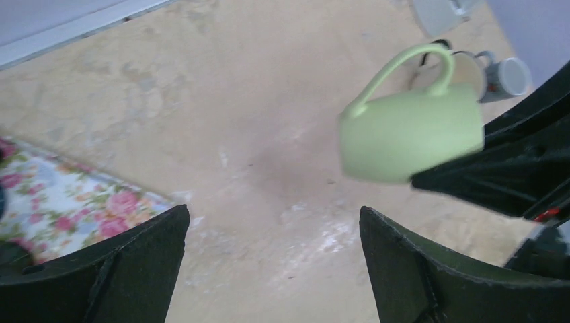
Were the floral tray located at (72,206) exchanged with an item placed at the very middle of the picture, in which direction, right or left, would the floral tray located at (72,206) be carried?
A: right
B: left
A: right
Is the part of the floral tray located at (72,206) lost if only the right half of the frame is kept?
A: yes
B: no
A: yes
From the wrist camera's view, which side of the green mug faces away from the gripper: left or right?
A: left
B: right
B: right
